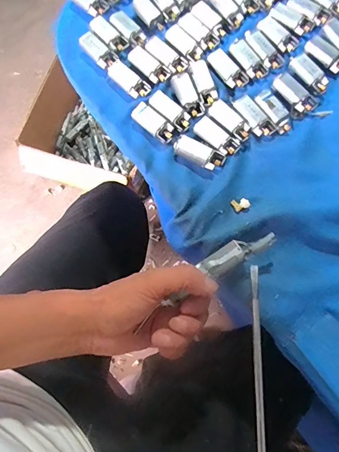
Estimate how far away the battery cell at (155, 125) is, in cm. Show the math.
Endpoints: (134, 108), (172, 139)
True size ≈ 4.8 cm
Size in the image = √((172 − 134)² + (139 − 108)²) = 49 px
Focal length ≈ 350 px
Distance from the camera = focal length × true size ÷ size in the image = 350 × 4.8 ÷ 49 = 34.3 cm
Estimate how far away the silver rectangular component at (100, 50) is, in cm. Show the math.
Endpoints: (82, 35), (112, 64)
True size ≈ 4.4 cm
Size in the image = √((112 − 82)² + (64 − 35)²) = 42 px
Distance from the camera = focal length × true size ÷ size in the image = 350 × 4.4 ÷ 42 = 36.7 cm
